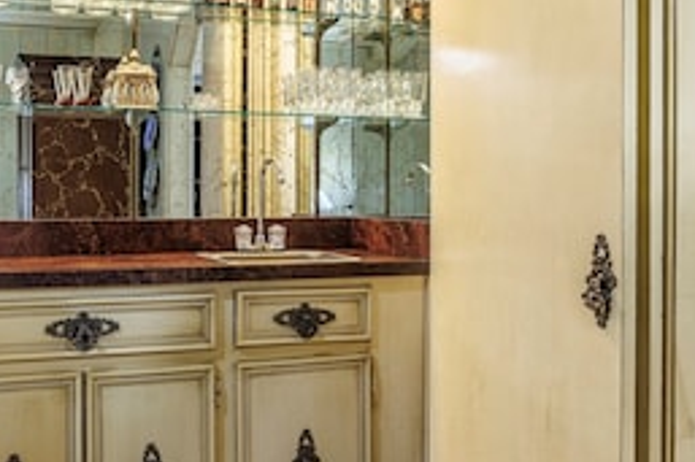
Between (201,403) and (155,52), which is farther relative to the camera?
(155,52)

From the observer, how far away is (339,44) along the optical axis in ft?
11.8

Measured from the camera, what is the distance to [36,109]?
3079 millimetres

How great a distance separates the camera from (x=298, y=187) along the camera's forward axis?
3.68m

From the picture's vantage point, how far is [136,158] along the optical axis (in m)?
3.52

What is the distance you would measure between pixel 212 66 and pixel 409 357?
51.9 inches

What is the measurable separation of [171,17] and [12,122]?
63cm

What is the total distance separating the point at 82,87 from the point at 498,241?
164cm

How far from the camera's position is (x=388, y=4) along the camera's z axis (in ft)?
11.3

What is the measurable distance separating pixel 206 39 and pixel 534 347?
1.85 m

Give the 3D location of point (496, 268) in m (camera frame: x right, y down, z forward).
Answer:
(0.33, 0.08, 2.27)

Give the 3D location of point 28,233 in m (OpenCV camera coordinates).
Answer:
(-0.97, 0.00, 3.13)

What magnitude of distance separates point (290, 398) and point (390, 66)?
1.38m

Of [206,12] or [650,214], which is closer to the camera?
[650,214]

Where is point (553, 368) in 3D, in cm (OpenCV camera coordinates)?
(42, 28, 209)

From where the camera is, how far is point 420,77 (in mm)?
3405

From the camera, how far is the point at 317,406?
9.02 ft

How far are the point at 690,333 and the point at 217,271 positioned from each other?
1.19 m

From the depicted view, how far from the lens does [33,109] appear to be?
3.07 m

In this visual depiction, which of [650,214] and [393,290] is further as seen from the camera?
[393,290]

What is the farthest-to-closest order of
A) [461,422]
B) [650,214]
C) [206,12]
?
[206,12] → [461,422] → [650,214]

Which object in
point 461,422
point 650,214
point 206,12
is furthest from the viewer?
point 206,12

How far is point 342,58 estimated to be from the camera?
362cm
